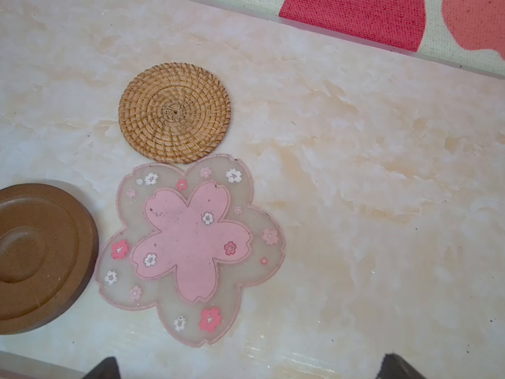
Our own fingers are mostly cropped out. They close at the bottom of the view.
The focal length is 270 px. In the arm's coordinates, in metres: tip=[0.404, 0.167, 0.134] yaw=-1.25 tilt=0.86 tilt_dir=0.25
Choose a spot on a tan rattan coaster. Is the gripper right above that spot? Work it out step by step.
Tan rattan coaster: at (175, 104)
Where the gripper would land: (235, 356)
Gap right in the picture ≈ -0.065 m
Gap up in the picture ≈ 0.212 m
Picture right, in the arm's axes = (cos(yaw), sin(yaw)) = (cos(-1.25), sin(-1.25)) = (0.315, -0.949)
Picture up, in the arm's axes = (-sin(yaw), cos(yaw)) = (0.949, 0.315)
Move = gap right × picture right + gap up × picture up = -0.065 × (0.315, -0.949) + 0.212 × (0.949, 0.315) = (0.181, 0.128) m
Target = tip + move = (0.404, 0.167) + (0.181, 0.128) = (0.585, 0.295) m
Distance to move = √(0.181² + 0.128²) = 0.222 m
Lined up (within 0.02 m)? 0.222 ≥ 0.02, so no
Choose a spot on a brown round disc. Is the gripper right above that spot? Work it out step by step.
Brown round disc: at (17, 253)
Where the gripper would land: (235, 356)
Gap right in the picture ≈ -0.174 m
Gap up in the picture ≈ 0.067 m
Picture right, in the arm's axes = (cos(yaw), sin(yaw)) = (cos(-1.25), sin(-1.25)) = (0.315, -0.949)
Picture up, in the arm's axes = (-sin(yaw), cos(yaw)) = (0.949, 0.315)
Move = gap right × picture right + gap up × picture up = -0.174 × (0.315, -0.949) + 0.067 × (0.949, 0.315) = (0.009, 0.186) m
Target = tip + move = (0.404, 0.167) + (0.009, 0.186) = (0.413, 0.353) m
Distance to move = √(0.009² + 0.186²) = 0.186 m
Lined up (within 0.02 m)? 0.186 ≥ 0.02, so no
